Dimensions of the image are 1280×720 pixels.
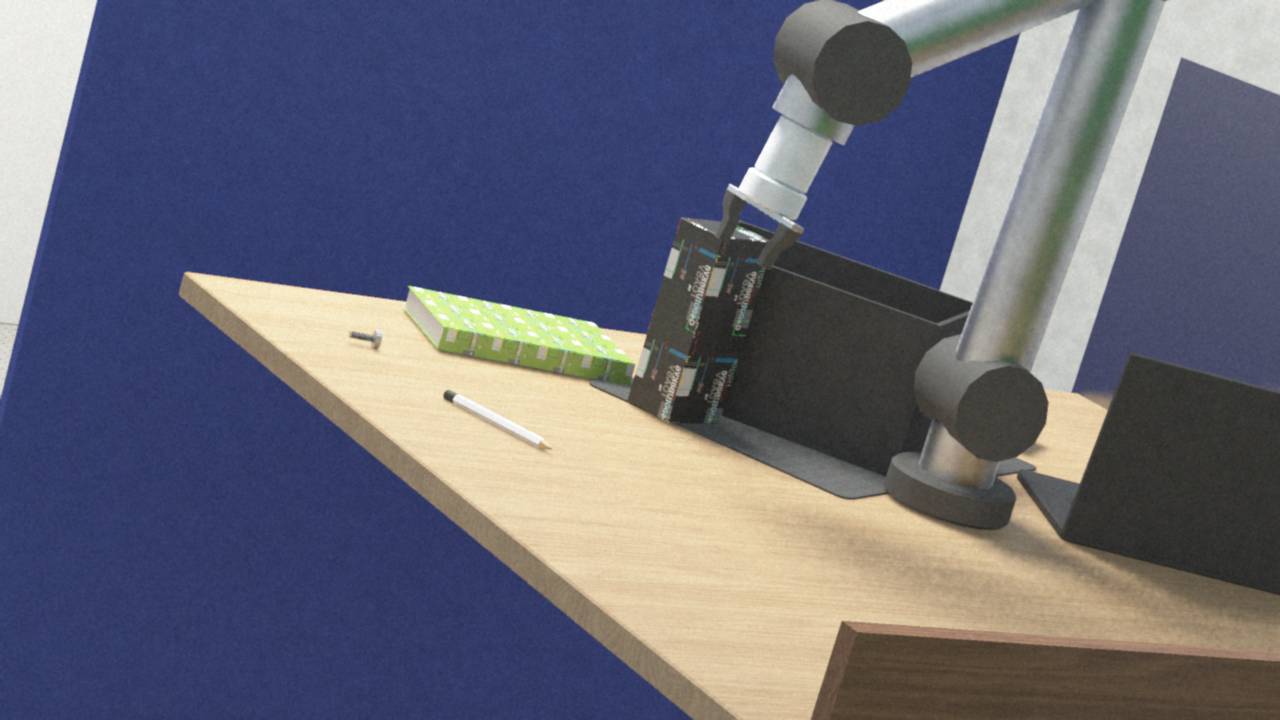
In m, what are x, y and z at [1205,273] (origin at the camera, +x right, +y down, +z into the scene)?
(0.700, -0.107, 3.632)

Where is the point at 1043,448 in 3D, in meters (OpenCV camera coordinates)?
(0.470, 0.103, 3.421)

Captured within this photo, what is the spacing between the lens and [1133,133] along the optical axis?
7.095m

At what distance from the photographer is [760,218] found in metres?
3.871

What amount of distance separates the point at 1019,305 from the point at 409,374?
612 millimetres

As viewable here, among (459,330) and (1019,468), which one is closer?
(459,330)

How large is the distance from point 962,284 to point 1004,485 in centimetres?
445.5

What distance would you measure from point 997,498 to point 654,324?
39.6 cm

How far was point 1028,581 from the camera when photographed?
282.8cm

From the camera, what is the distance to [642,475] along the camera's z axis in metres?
2.803

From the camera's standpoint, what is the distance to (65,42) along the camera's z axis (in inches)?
212.89

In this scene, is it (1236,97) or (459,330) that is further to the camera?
(1236,97)

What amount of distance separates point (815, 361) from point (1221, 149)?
0.818 meters

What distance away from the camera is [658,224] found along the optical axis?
3.789 meters

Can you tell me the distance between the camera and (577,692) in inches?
156.80

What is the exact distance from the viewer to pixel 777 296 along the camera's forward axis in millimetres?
3079

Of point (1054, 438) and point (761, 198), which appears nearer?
point (761, 198)

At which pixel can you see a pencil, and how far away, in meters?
(496,420), 2.821 meters

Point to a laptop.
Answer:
(1178,476)
